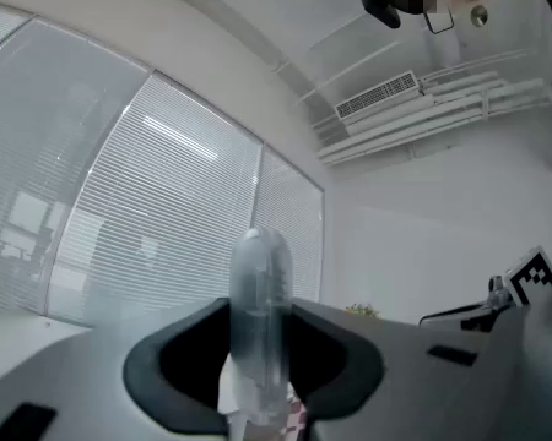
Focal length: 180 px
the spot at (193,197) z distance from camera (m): 1.01
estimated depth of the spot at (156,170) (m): 0.85
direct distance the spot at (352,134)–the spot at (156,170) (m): 1.97
